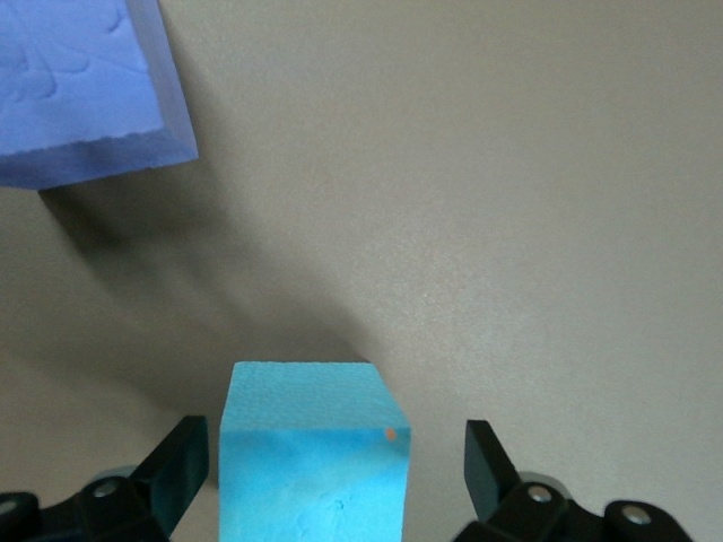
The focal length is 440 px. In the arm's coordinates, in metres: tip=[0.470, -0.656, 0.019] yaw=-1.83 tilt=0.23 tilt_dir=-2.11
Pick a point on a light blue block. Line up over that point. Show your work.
Light blue block: at (311, 451)
Going straight down, the gripper lands at: (337, 441)
Offset right in the image ≈ -0.013 m
Offset up in the image ≈ 0.017 m (measured parallel to the ground, though from here the point appears below the landing spot)
Image right, in the arm's axes = (cos(yaw), sin(yaw)) = (cos(-1.83), sin(-1.83)) = (-0.256, -0.967)
Image up, in the arm's axes = (-sin(yaw), cos(yaw)) = (0.967, -0.256)
Move = offset right × image right + offset up × image up = -0.013 × (-0.256, -0.967) + 0.017 × (0.967, -0.256) = (0.020, 0.008) m
New position = tip + move = (0.470, -0.656) + (0.020, 0.008) = (0.490, -0.648) m
Distance to move = √(0.020² + 0.008²) = 0.022 m
Lined up before moving (within 0.02 m)? 0.022 ≥ 0.02, so no
